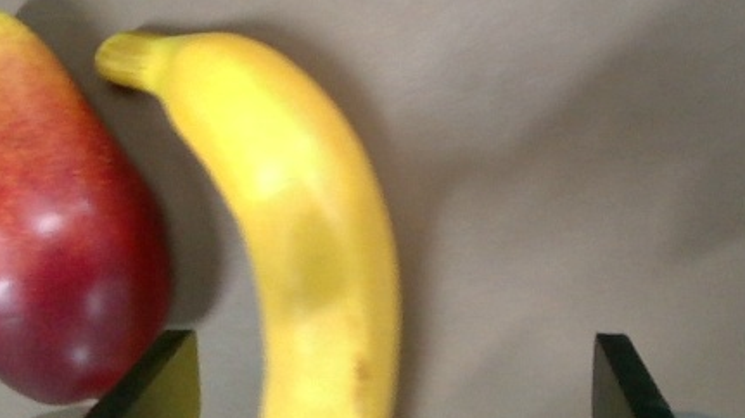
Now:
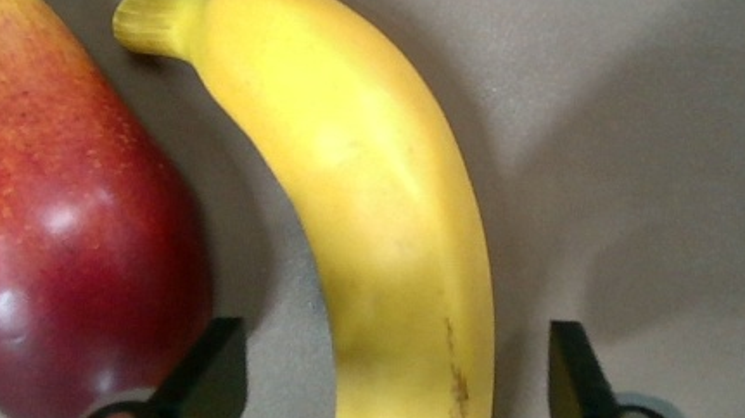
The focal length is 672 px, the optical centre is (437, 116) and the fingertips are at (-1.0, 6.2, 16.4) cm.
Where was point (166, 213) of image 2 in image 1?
[136, 221]
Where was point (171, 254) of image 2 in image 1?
[139, 253]
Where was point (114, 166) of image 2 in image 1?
[95, 183]
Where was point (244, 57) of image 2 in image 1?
[202, 102]
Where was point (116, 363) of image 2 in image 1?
[92, 340]
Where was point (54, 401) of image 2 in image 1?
[39, 369]
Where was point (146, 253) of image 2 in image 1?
[118, 252]
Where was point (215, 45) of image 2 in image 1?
[180, 89]
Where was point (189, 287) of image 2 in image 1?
[153, 280]
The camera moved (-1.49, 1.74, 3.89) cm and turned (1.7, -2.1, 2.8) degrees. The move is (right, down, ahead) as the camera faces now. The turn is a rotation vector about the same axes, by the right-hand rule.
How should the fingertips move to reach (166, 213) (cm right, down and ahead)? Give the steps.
In image 1: (136, 221)
Lens distortion: small
Without the rotation = (136, 221) rotated by (-1.7, 2.1, -2.8) degrees = (169, 254)
Parallax in y = 254 - 213 = 41 px
Pixels from centre = 254 - 116 = 138 px
Depth = (focal length × move down - pixels from centre × move ahead) / parallax = (672 × 1.74 - 138 × 3.89) / 41 = (1169.28 - 536.82) / 41 = 632.46 / 41 = 15.4 cm
Right of the camera = (x - centre x) × depth / focal length = (166 - 437) × 15.4 / 672 = -6.2 cm
Down from the camera = (y - centre y) × depth / focal length = (213 - 116) × 15.4 / 672 = 2.2 cm
From the fingertips = (right, down, depth) - fingertips = (-6.2, 2.2, 15.4) - (-1.0, 6.2, 16.4) = (-5.2, -4.0, -1.0) cm
Is that point where the fingertips would close? no
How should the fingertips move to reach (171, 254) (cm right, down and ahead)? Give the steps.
In image 1: (139, 253)
Lens distortion: small
Without the rotation = (139, 253) rotated by (-1.7, 2.1, -2.8) degrees = (174, 285)
Parallax in y = 285 - 254 = 31 px
Pixels from centre = 285 - 116 = 169 px
Depth = (focal length × move down - pixels from centre × move ahead) / parallax = (672 × 1.74 - 169 × 3.89) / 31 = (1169.28 - 657.41) / 31 = 511.87 / 31 = 16.5 cm
Right of the camera = (x - centre x) × depth / focal length = (171 - 437) × 16.5 / 672 = -6.5 cm
Down from the camera = (y - centre y) × depth / focal length = (254 - 116) × 16.5 / 672 = 3.4 cm
From the fingertips = (right, down, depth) - fingertips = (-6.5, 3.4, 16.5) - (-1.0, 6.2, 16.4) = (-5.5, -2.8, 0.1) cm
Is that point where the fingertips would close? no
